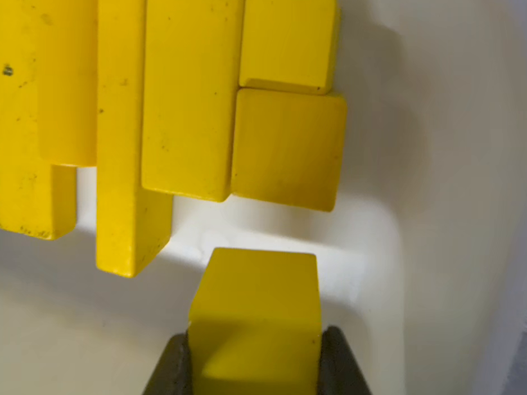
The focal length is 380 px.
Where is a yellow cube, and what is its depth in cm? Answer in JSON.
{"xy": [256, 291], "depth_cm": 9.5}
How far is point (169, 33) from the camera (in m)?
0.11
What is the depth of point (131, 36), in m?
0.11
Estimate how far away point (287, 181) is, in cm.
11.1
